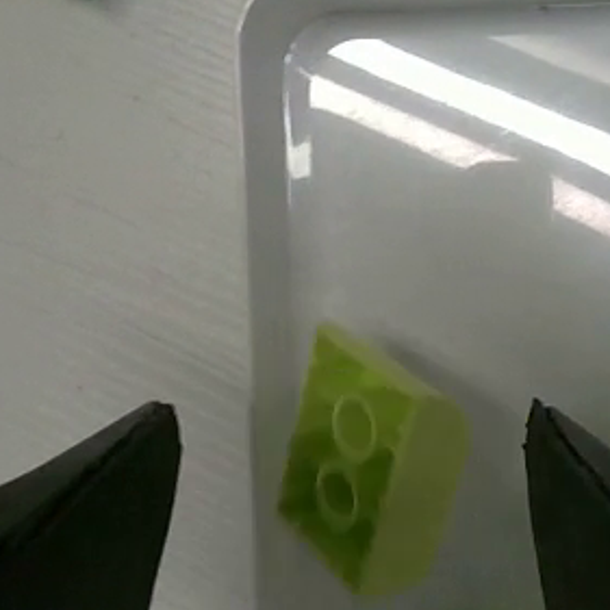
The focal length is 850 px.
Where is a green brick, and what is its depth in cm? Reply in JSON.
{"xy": [378, 446], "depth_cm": 17.0}
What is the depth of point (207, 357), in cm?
22.4
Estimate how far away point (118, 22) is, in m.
0.214
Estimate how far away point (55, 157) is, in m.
0.221
